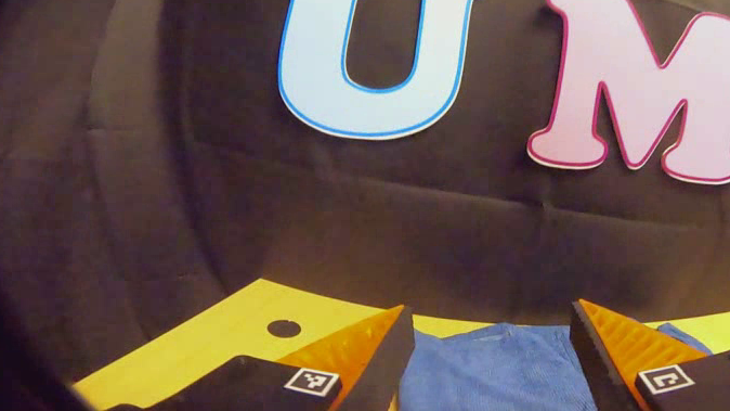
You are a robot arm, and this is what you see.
Q: What depth would a depth sensor at the camera report for point 360,238 in centimeters? Return JSON.
A: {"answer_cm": 55.8}
Q: In the actual world, the point seen at 229,335 is how far from the point seen at 499,395 in centimeters? Return JSON.
A: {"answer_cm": 40.3}
Q: checking depth order, the point seen at 499,395 or the point seen at 229,335 nearer the camera? Return JSON.
A: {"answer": "point seen at 499,395"}
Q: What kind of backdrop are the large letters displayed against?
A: The large letters are displayed against a dark, slightly creased backdrop.
Q: What distance is point 273,303 from the camera at in centimeters? Return JSON.
A: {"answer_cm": 61.3}
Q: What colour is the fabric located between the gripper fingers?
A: Blue.
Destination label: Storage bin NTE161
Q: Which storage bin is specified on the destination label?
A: The destination label specifies storage bin NTE161.
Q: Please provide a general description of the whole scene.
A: Two large decorative letters are displayed on a dark backdrop in the upper part of the view. Below them, a piece of blue fabric lies by a yellow surface with a dark round spot. Two gripper fingers with orange inner parts and square black-and-white markers reach in from the bottom edge.
